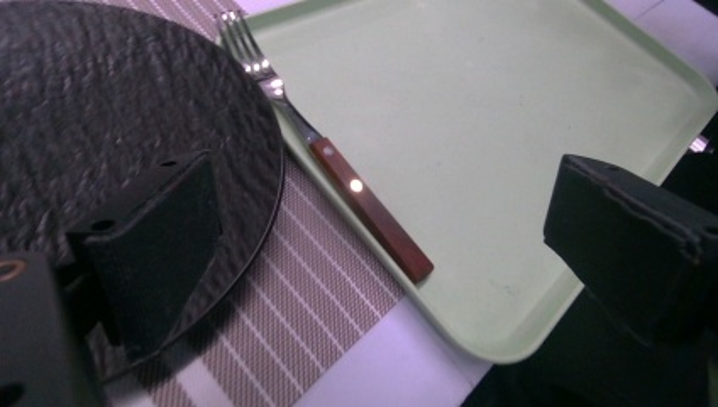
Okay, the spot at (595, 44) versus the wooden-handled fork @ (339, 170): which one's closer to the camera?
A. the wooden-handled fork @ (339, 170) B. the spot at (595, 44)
A

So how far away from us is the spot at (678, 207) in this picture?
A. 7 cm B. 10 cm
A

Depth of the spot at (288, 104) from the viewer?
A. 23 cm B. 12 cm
A

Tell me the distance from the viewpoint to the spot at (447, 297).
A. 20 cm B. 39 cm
A

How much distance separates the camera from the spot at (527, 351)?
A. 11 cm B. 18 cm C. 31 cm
B

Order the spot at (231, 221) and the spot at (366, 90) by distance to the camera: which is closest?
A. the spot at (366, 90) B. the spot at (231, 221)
B

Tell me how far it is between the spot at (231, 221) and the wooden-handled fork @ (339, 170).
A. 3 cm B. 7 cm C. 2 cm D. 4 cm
B

